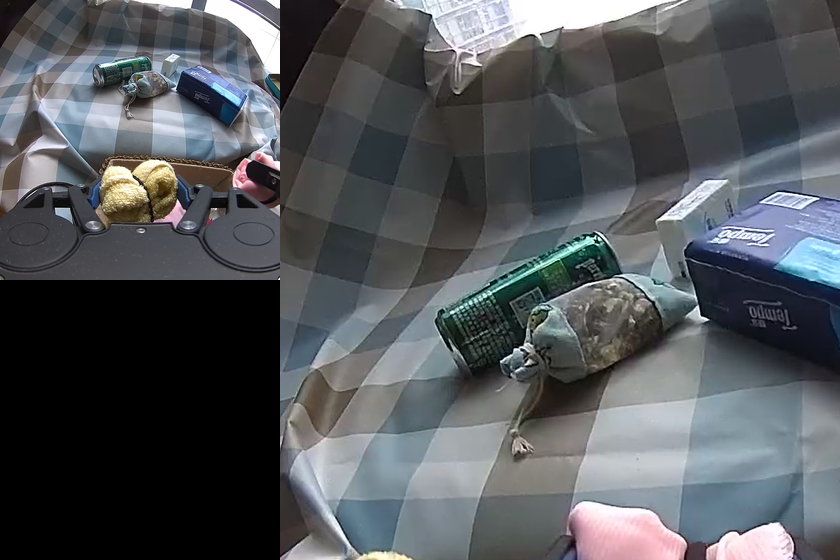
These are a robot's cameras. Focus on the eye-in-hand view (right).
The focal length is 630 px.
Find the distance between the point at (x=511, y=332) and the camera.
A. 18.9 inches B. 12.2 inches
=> A
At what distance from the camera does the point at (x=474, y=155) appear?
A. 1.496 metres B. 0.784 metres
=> B
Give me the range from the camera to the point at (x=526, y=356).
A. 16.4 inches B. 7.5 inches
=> A
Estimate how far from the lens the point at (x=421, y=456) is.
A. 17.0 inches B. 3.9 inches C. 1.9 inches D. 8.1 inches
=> A
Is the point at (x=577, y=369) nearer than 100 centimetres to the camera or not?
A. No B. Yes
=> B
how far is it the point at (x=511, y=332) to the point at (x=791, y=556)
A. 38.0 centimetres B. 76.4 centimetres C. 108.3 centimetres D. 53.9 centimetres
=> A
